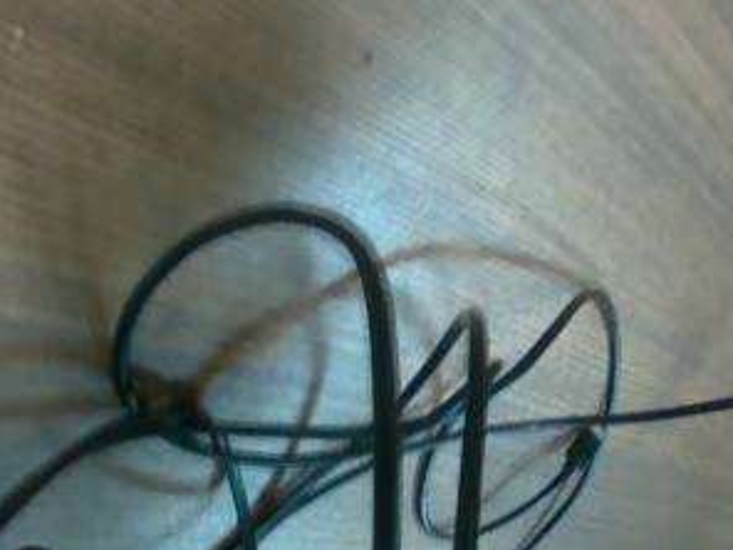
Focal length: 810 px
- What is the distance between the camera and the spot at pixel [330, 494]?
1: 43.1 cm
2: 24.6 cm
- 2: 24.6 cm
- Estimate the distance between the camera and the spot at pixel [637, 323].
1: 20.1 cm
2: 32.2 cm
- 2: 32.2 cm
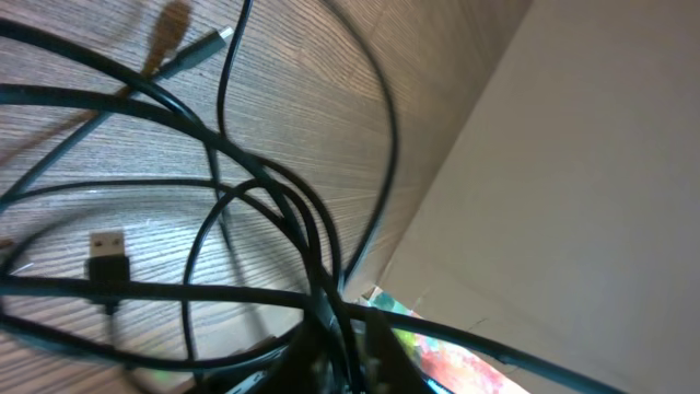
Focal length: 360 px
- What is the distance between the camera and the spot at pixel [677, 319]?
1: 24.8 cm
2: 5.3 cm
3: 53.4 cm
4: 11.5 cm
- 3: 53.4 cm
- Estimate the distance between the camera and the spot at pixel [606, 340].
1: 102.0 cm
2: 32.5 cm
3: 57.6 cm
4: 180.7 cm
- 3: 57.6 cm
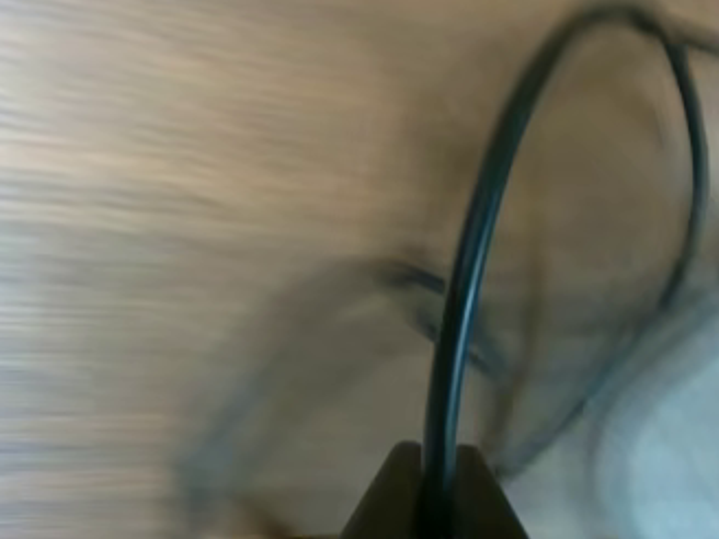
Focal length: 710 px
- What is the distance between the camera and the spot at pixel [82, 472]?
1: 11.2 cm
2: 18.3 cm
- 2: 18.3 cm
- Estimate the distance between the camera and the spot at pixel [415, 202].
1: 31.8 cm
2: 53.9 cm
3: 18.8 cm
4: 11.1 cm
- 3: 18.8 cm
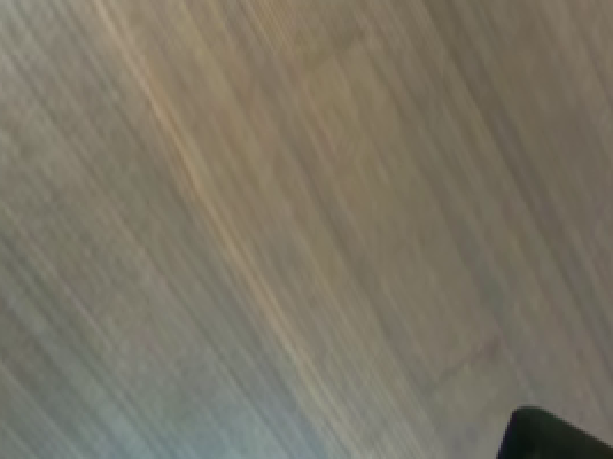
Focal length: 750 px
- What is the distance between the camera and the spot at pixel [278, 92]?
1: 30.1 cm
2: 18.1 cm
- 1: 30.1 cm
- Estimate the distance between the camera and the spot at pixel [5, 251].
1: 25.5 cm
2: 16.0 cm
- 1: 25.5 cm
